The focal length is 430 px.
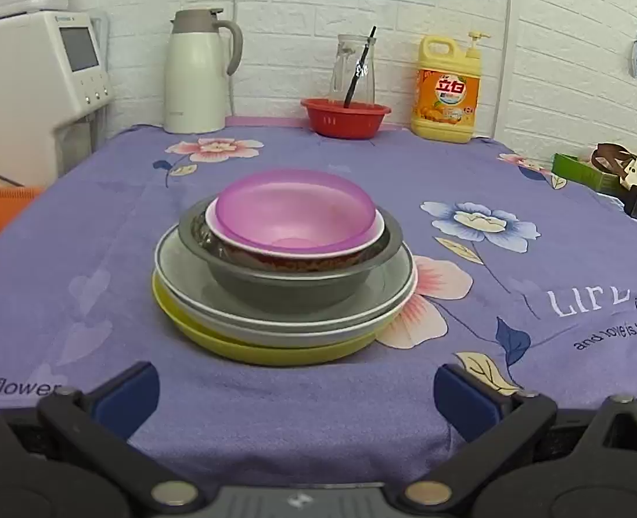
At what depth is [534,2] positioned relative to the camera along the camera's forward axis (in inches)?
34.45

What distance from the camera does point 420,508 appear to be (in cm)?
5.6

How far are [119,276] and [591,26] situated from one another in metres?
1.29

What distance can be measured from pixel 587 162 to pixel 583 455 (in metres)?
1.24

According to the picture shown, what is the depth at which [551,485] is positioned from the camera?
0.06 metres

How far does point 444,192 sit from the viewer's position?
0.57 metres

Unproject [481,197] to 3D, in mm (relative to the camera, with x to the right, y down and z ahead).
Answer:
(224, -85, 563)

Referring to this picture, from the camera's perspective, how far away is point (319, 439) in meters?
0.20

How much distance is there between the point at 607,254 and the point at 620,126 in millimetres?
964

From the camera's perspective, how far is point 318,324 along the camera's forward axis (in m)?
0.23

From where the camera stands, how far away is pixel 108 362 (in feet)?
0.76

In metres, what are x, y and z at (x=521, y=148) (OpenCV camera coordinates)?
(0.557, -0.300, 1.065)

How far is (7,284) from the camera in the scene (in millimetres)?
287

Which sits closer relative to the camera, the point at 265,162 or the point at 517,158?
the point at 265,162

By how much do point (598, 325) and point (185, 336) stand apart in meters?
0.32

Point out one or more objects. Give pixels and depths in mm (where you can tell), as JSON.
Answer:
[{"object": "white thermos jug", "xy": [197, 72], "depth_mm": 759}, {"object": "purple flowered tablecloth", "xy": [551, 236], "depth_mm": 461}, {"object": "white plate", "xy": [290, 323], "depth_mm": 230}, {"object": "glass jug", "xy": [353, 68]}, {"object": "yellow detergent bottle", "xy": [447, 90], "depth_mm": 861}, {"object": "red-patterned white bowl", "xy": [290, 258], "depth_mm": 231}]

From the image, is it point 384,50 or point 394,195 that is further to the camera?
point 384,50

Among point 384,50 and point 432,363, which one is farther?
point 384,50
